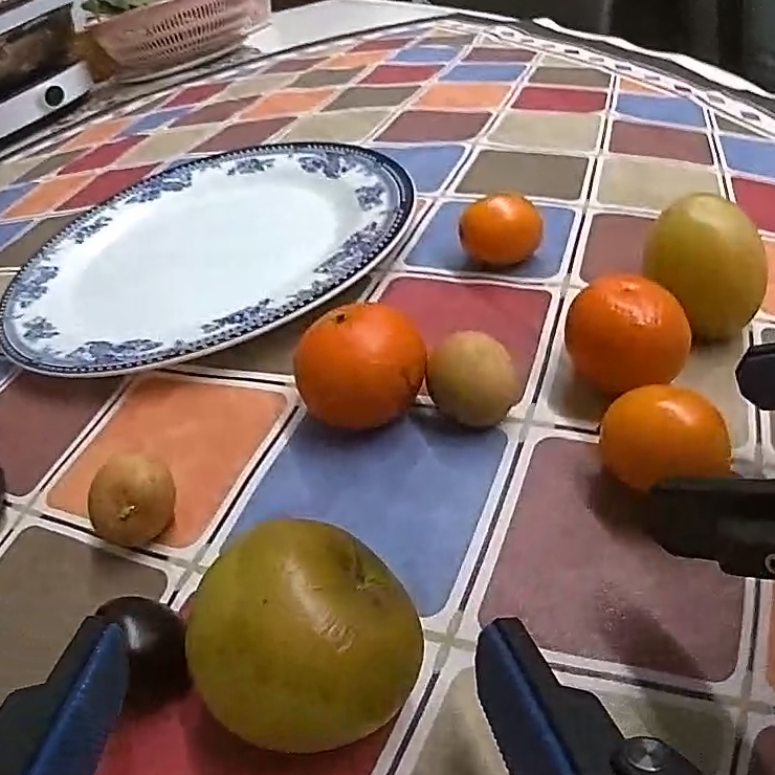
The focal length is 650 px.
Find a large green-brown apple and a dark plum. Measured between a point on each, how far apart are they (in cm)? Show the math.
Large green-brown apple: at (306, 634), depth ≈ 11.3 cm
Dark plum: at (147, 647), depth ≈ 14.6 cm
Offset in the image plane ≈ 4.0 cm
Depth offset = 14.6 − 11.3 = 3.3 cm
Distance = √(offset in the image plane² + depth offset²) = √(4.0² + 3.3²) = 5.2 cm
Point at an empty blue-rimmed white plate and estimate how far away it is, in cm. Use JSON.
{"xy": [204, 255], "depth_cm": 31.0}
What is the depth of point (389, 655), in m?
0.117
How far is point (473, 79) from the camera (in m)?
0.452
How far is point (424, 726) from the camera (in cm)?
13.5
